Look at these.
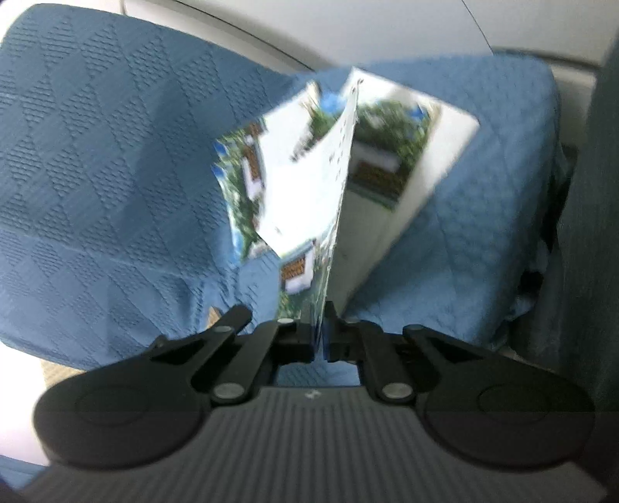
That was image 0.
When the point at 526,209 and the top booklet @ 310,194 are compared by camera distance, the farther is the top booklet @ 310,194.
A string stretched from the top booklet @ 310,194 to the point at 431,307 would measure 17 cm.
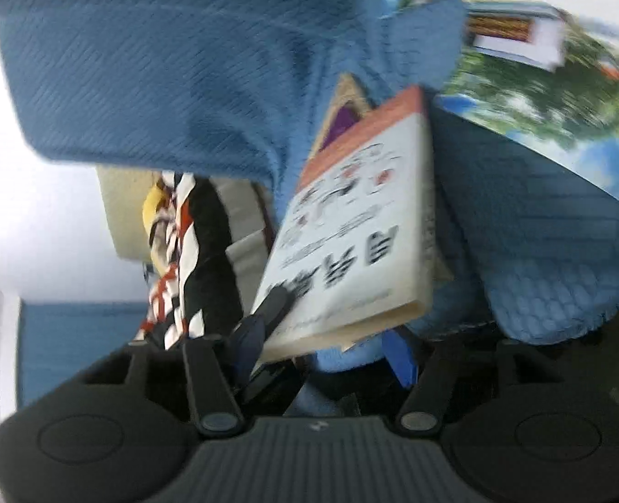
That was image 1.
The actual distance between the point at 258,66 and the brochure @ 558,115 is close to 41 cm.
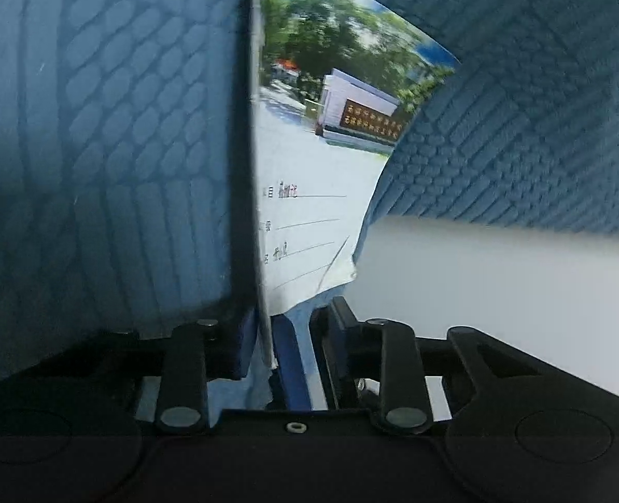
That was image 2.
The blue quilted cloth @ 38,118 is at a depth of 8 cm.
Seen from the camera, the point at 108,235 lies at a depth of 11 cm.
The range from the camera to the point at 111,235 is 11 cm.
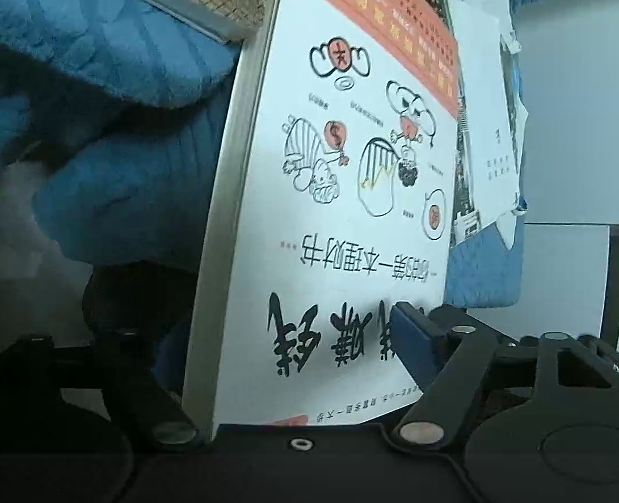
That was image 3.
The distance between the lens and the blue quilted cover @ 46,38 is 8 cm.
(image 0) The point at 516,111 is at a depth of 15 cm.
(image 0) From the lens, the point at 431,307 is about 18 cm away.
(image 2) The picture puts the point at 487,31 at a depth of 18 cm.
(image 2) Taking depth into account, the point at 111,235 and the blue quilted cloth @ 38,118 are 4 cm apart.
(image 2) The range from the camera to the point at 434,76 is 22 cm.
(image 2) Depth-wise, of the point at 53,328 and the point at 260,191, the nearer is the point at 53,328.
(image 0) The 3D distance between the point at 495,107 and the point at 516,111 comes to 2 cm.
